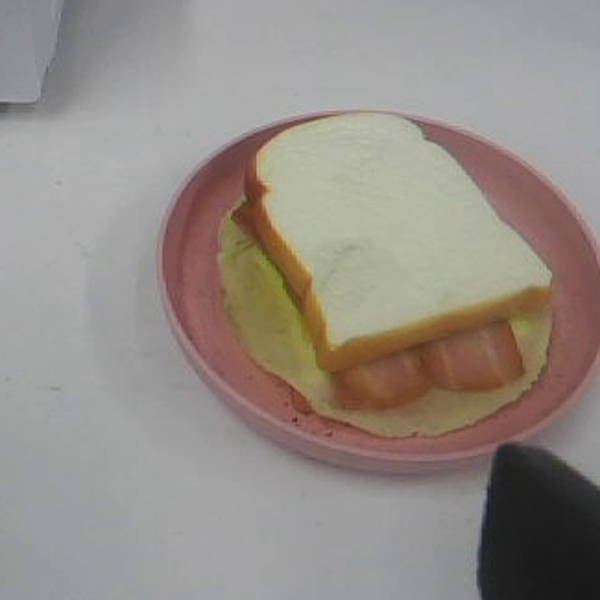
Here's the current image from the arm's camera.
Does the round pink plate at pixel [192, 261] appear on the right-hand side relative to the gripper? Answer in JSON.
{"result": false}
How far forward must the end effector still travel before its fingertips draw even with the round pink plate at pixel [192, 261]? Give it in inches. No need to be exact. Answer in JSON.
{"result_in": 13}
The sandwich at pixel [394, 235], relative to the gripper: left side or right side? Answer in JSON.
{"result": "right"}
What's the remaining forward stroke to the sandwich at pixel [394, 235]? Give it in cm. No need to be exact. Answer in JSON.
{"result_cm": 29}
